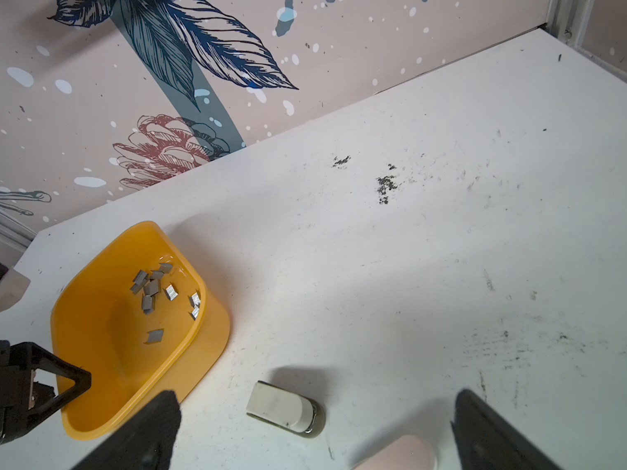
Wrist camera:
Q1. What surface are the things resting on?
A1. A white tabletop

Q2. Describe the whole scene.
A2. A yellow-orange bowl holding small grey pieces sits on a scuffed white surface, with a small off-white object nearby and a pale pink one partly in view at the bottom. Black gripper parts show at the edges. Behind the surface is a pale wall covering with leaves and a flower on it.

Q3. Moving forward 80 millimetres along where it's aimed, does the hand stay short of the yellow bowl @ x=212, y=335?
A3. Yes.

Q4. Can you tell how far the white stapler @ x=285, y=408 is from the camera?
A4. 214 millimetres.

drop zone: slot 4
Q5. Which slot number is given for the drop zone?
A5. Slot 4

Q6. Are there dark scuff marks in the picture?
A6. Yes, there are several dark scuff marks.

